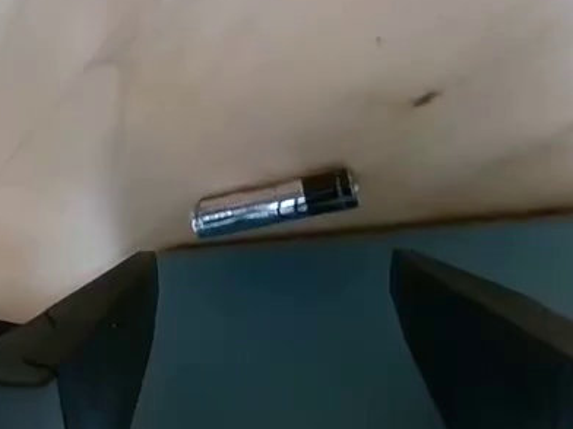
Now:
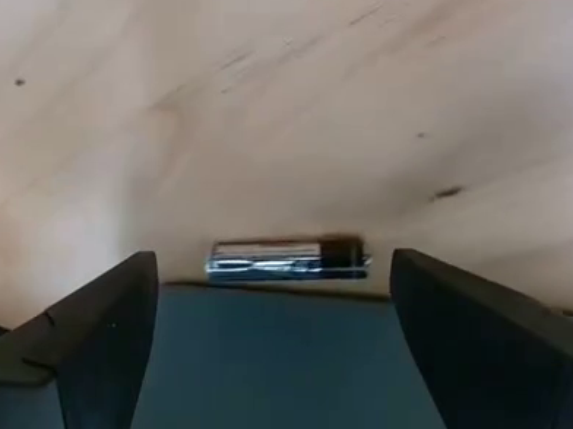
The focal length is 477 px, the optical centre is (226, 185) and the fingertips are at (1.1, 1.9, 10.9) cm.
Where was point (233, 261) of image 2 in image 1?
[218, 215]
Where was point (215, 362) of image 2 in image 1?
[219, 319]
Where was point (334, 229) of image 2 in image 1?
[313, 161]
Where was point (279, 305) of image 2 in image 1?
[272, 252]
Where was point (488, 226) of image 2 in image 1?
[477, 128]
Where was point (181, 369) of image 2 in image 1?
[187, 332]
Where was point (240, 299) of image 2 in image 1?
[231, 253]
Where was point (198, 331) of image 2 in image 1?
[197, 292]
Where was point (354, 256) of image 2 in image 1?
[339, 186]
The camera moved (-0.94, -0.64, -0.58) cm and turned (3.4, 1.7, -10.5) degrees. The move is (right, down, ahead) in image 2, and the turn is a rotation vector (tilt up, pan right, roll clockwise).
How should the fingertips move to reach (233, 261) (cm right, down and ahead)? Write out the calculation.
In image 1: (218, 215)
Lens distortion: small
With the camera's turn undone = (218, 215) rotated by (-3.4, -1.7, 10.5) degrees = (196, 240)
Parallax in x = 196 − 233 = -37 px
Pixels from centre = 196 − 226 = -30 px
Depth = (focal length × move right − pixels from centre × move ahead) ÷ parallax = (477 × (-0.94) − (-30) × (-0.58)) ÷ (-37) = (-448.38 − 17.4) ÷ (-37) = -465.78 ÷ (-37) = 12.6 cm
Right of the camera = (x − centre x) × depth ÷ focal length = (233 − 226) × 12.6 ÷ 477 = 0.2 cm
Down from the camera = (y − centre y) × depth ÷ focal length = (261 − 185) × 12.6 ÷ 477 = 2.0 cm
From the fingertips = (right, down, depth) − fingertips = (0.2, 2.0, 12.6) − (1.1, 1.9, 10.9) = (-0.9, 0.1, 1.7) cm
Between the fingers? no
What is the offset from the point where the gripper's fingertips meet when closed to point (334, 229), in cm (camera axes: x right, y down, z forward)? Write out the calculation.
In image 1: (313, 161)
Lens distortion: small
With the camera's turn undone = (313, 161) rotated by (-3.4, -1.7, 10.5) degrees = (299, 204)
Parallax in x = 299 − 334 = -35 px
Pixels from centre = 299 − 226 = 73 px
Depth = (focal length × move right − pixels from centre × move ahead) ÷ parallax = (477 × (-0.94) − 73 × (-0.58)) ÷ (-35) = (-448.38 − (-42.34)) ÷ (-35) = -406.04 ÷ (-35) = 11.6 cm
Right of the camera = (x − centre x) × depth ÷ focal length = (334 − 226) × 11.6 ÷ 477 = 2.6 cm
Down from the camera = (y − centre y) × depth ÷ focal length = (229 − 185) × 11.6 ÷ 477 = 1.1 cm
From the fingertips = (right, down, depth) − fingertips = (2.6, 1.1, 11.6) − (1.1, 1.9, 10.9) = (1.5, -0.8, 0.7) cm
Between the fingers? maybe
